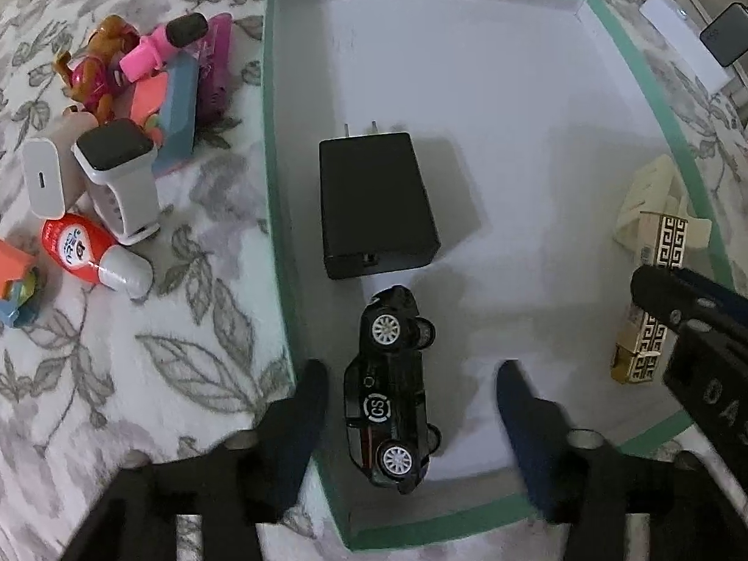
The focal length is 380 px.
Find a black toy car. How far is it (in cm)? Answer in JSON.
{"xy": [392, 438], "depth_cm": 11.4}
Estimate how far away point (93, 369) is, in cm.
12.8
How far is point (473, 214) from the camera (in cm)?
17.0
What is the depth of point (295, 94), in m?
0.171
